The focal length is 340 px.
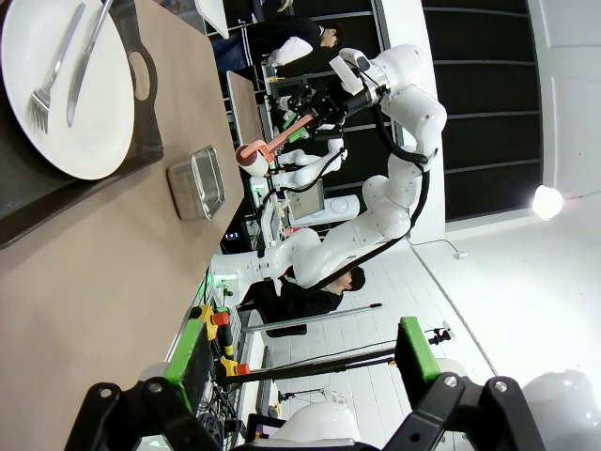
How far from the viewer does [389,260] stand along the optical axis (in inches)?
188.97

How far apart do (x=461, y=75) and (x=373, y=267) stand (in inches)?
122.82

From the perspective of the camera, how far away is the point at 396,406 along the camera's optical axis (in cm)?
250.8

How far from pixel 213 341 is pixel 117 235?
26.52 inches

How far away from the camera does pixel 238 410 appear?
1021 millimetres

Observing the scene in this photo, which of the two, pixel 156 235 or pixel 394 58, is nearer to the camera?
pixel 156 235

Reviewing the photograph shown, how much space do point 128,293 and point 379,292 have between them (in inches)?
156.72

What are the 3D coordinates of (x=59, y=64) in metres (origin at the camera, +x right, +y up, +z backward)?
(-0.251, 0.175, -0.264)

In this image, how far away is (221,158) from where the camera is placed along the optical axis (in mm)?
991

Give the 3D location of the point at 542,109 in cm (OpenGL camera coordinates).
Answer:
(394.1, 196.9, -428.5)

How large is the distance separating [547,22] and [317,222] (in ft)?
15.627

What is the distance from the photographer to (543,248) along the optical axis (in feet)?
12.732

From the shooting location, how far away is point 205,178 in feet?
2.371

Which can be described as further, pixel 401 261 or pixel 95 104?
pixel 401 261

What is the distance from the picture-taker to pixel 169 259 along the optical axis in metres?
0.536

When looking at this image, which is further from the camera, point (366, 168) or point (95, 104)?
point (366, 168)

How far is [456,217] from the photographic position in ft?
16.515

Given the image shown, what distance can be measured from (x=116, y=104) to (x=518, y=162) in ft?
18.953

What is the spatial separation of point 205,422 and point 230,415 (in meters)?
0.175

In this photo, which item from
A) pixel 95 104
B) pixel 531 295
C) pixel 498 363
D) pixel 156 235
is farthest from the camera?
pixel 531 295

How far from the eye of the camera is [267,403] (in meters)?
1.311

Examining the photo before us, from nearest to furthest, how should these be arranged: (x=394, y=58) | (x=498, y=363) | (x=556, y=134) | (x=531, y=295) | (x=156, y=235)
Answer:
(x=156, y=235), (x=394, y=58), (x=498, y=363), (x=531, y=295), (x=556, y=134)

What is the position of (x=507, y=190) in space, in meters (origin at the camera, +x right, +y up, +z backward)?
(3.403, 0.665, -4.830)
